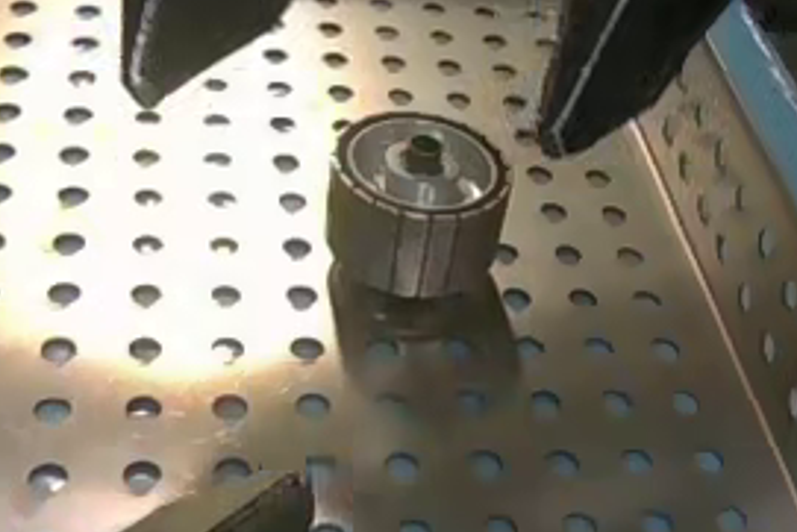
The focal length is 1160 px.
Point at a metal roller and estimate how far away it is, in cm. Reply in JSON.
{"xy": [419, 186], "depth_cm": 22.6}
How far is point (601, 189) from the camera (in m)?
0.273
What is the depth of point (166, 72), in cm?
16.0
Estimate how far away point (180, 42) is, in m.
0.160
